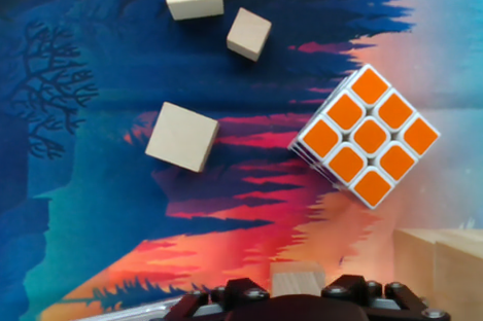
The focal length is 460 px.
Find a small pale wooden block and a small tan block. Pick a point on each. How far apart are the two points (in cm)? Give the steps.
Small pale wooden block: pixel (183, 136), depth ~ 25.4 cm
Small tan block: pixel (298, 276), depth ~ 26.6 cm
Gap across the image ~ 10.1 cm
Depth gap = 26.6 - 25.4 = 1.2 cm
Distance = sqrt(gap across the image**2 + depth gap**2) = sqrt(10.1**2 + 1.2**2) = 10.2 cm
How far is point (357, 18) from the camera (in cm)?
29.6
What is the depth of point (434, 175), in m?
0.303
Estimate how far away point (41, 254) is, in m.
0.272
